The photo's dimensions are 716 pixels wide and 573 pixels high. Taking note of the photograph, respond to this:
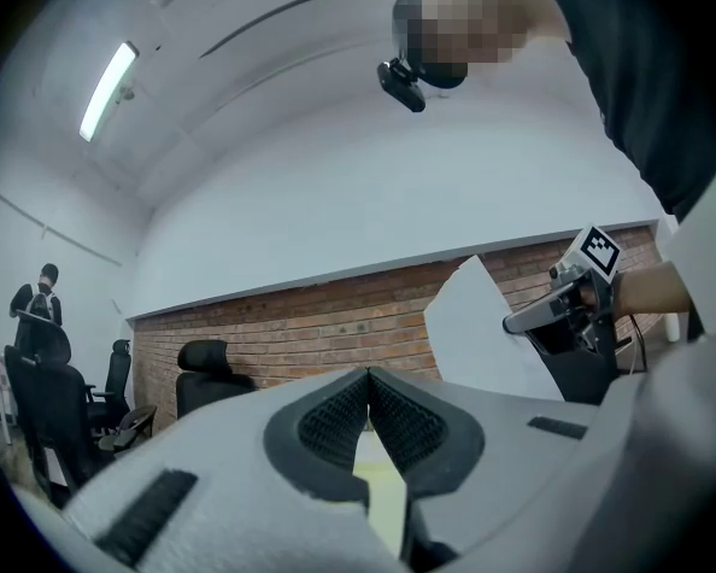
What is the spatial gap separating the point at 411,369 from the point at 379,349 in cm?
16.0

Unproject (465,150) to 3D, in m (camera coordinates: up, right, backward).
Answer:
(0.773, 0.608, -0.780)

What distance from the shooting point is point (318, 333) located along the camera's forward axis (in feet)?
2.766

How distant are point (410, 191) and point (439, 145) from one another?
0.431m

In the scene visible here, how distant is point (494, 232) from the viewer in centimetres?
62.6

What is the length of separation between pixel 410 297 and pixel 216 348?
100.7 centimetres

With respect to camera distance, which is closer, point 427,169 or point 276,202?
point 427,169

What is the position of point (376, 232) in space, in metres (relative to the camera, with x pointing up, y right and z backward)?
(0.233, 0.079, -0.753)

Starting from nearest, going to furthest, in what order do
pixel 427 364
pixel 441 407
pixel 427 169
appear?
pixel 441 407
pixel 427 364
pixel 427 169

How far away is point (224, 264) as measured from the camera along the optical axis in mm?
957

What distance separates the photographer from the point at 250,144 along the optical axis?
143.3 centimetres

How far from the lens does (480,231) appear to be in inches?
25.30

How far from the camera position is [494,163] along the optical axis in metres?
0.715

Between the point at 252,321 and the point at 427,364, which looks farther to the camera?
the point at 252,321

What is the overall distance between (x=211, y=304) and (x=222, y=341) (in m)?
0.449

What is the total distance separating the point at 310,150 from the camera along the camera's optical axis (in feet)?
3.550

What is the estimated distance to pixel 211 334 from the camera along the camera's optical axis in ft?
3.377
